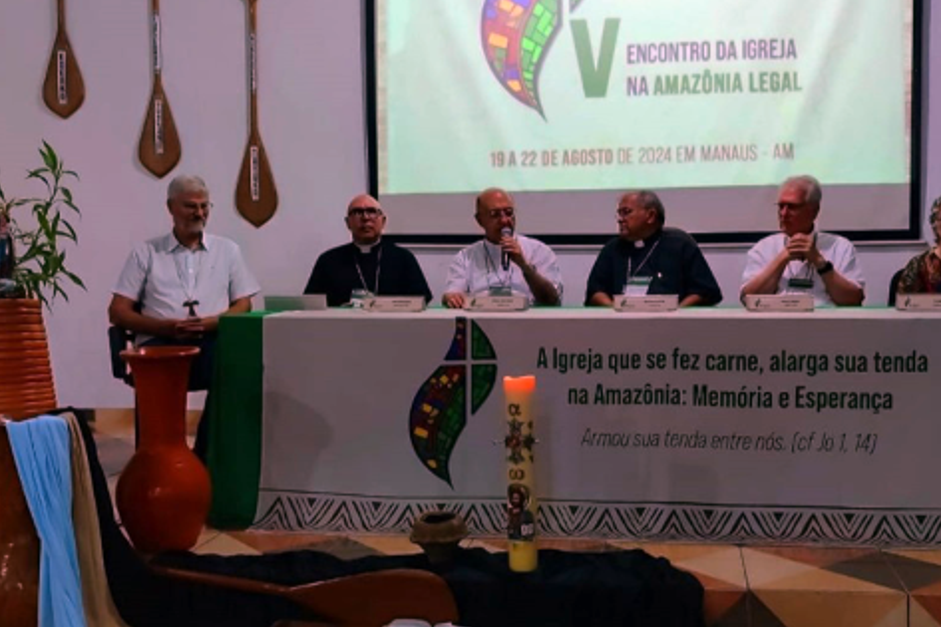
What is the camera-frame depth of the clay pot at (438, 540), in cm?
235.5
